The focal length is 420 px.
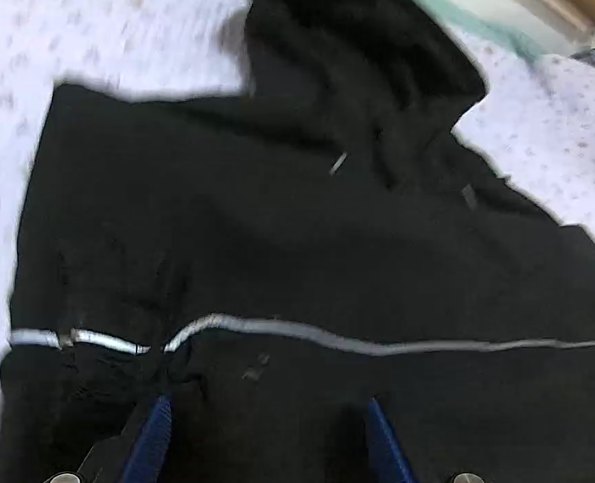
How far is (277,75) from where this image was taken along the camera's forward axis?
33.4cm

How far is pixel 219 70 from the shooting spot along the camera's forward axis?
0.351 meters

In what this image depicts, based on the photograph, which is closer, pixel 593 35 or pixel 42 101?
pixel 42 101

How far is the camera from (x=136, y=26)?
347 millimetres

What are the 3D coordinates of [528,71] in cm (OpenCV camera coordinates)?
(51.5, -38.9, 79.2)

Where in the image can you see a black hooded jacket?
(281, 231)

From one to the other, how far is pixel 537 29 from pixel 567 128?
35.4 centimetres

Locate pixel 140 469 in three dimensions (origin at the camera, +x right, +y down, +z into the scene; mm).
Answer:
(-34, 49, 77)

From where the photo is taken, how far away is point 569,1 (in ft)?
2.507

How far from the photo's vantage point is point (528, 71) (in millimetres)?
792

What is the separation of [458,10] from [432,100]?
0.567 m

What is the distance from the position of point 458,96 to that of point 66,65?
15.37 inches

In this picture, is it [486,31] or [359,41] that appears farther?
[486,31]

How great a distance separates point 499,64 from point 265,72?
0.624m

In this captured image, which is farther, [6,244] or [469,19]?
[469,19]

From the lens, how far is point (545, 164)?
1.752ft

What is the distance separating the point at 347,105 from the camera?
32.1cm

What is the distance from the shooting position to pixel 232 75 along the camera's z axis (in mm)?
354
